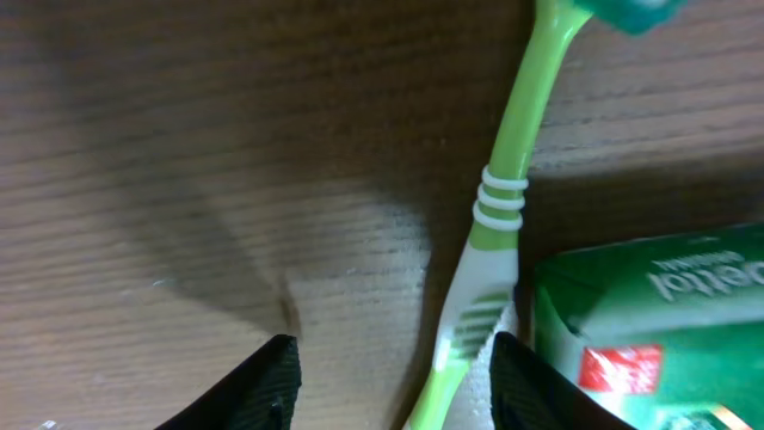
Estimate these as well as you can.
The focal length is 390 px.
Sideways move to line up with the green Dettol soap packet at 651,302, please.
About 1.9 inches to the right.

